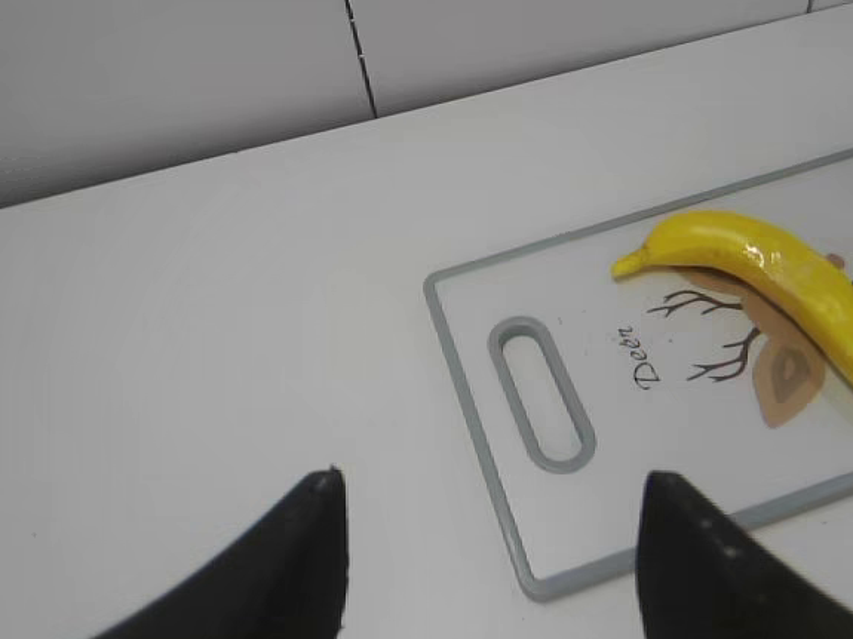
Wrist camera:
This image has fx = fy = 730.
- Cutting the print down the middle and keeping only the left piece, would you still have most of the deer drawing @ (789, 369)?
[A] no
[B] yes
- [A]
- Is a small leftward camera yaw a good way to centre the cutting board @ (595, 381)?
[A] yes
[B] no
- [B]
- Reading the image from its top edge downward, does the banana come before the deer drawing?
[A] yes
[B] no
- [A]
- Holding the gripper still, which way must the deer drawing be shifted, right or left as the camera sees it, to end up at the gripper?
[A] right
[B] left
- [B]
